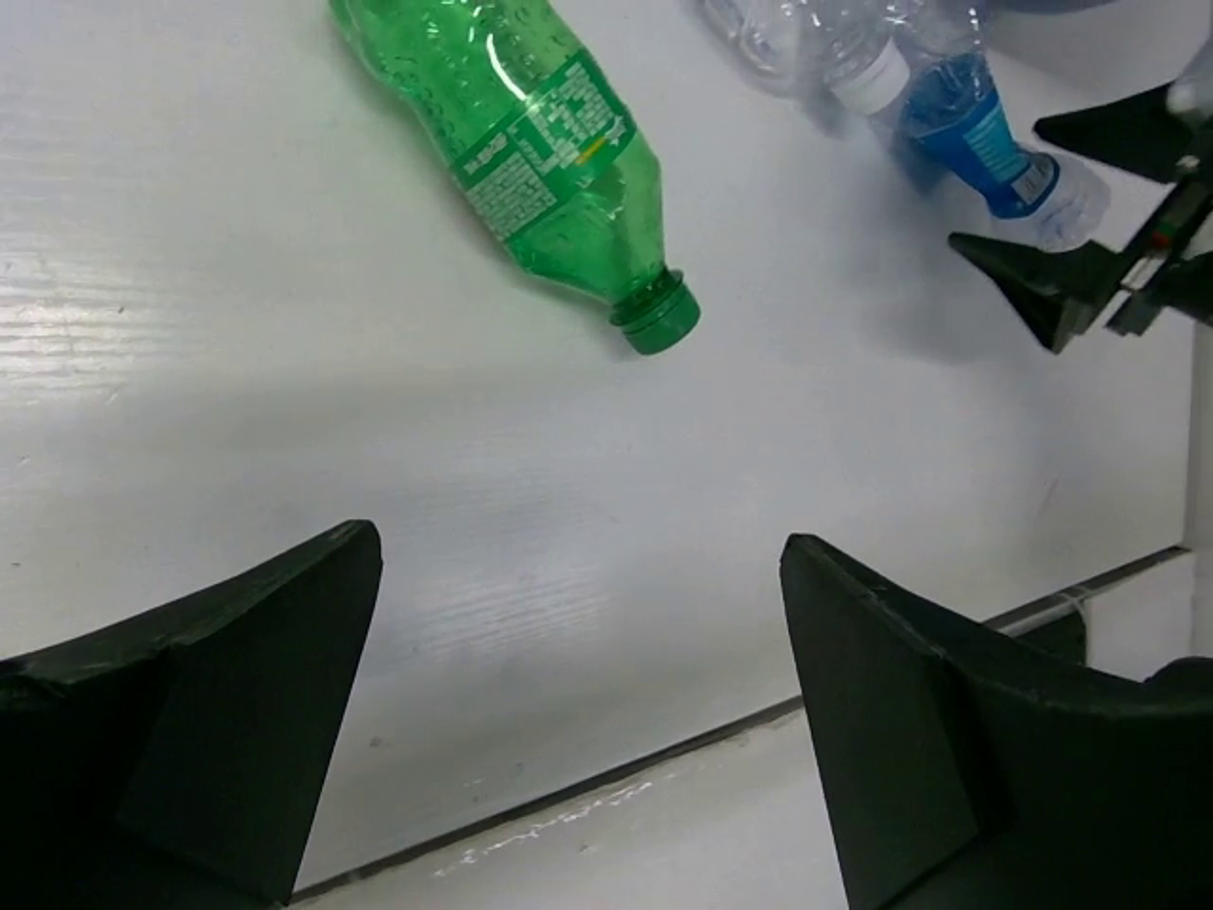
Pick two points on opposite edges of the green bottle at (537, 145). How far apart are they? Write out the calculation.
Physical size ≈ 5.7 cm
Endpoints: (467, 199), (612, 89)
Size in the image = sqrt((612 - 467)^2 + (199 - 89)^2) = 182 px
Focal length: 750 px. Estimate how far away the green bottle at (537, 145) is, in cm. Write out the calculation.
Depth = focal length * physical size / size in the image = 750 * 5.7 / 182 = 23.5 cm
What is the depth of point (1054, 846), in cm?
6.1
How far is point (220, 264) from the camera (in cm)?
22.7
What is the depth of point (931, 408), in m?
0.428
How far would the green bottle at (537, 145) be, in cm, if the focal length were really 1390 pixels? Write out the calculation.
Depth = focal length * physical size / size in the image = 1390 * 5.7 / 182 = 43.5 cm
